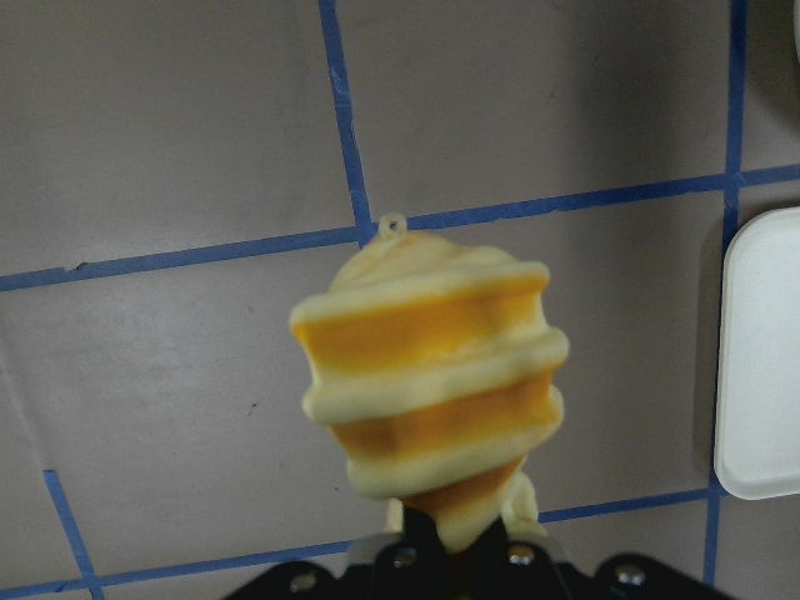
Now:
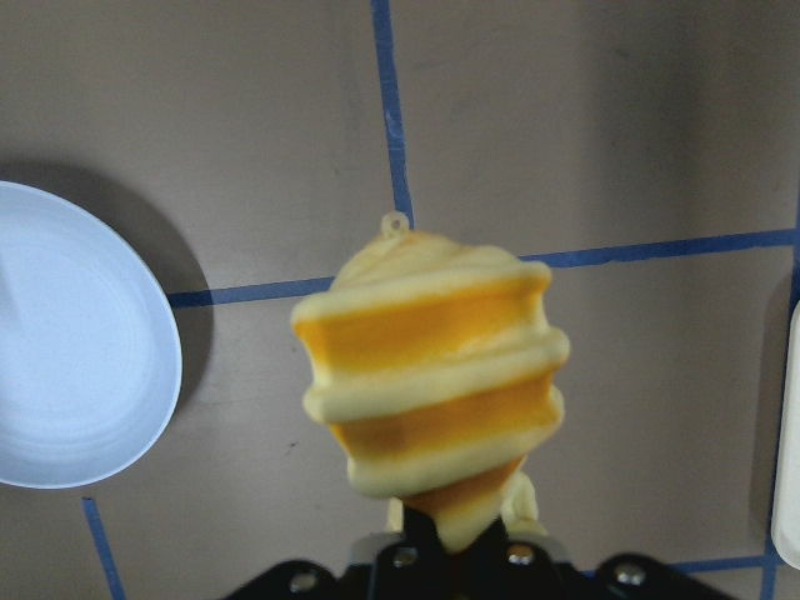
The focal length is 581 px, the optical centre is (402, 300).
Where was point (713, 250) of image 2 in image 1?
[649, 197]
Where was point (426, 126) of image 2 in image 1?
[372, 82]
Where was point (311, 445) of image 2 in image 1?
[273, 405]
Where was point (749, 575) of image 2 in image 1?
[696, 508]
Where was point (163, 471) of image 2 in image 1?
[124, 439]
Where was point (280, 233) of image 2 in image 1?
[231, 193]
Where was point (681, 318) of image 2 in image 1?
[622, 264]
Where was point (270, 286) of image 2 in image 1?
[224, 248]
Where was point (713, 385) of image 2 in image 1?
[654, 327]
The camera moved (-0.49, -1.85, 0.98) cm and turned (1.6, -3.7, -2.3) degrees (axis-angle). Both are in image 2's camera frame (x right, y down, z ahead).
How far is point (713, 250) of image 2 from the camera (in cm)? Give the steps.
In image 1: (649, 197)
Lens distortion: small
Corrected for the turn = (649, 197) rotated by (-1.6, 3.7, 2.3) degrees = (697, 222)
Parallax in y = 222 - 250 = -28 px
Pixels from centre = 222 - 300 = -78 px
Depth = (focal length * move down - pixels from centre * move ahead) / parallax = (581 * (-1.85) - (-78) * 0.98) / (-28) = (-1074.85 - (-76.44)) / (-28) = -998.41 / (-28) = 35.7 cm
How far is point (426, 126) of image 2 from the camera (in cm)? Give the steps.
In image 1: (372, 82)
Lens distortion: small
Corrected for the turn = (372, 82) rotated by (-1.6, 3.7, 2.3) degrees = (418, 100)
Parallax in y = 100 - 126 = -26 px
Pixels from centre = 100 - 300 = -200 px
Depth = (focal length * move down - pixels from centre * move ahead) / parallax = (581 * (-1.85) - (-200) * 0.98) / (-26) = (-1074.85 - (-196)) / (-26) = -878.85 / (-26) = 33.8 cm
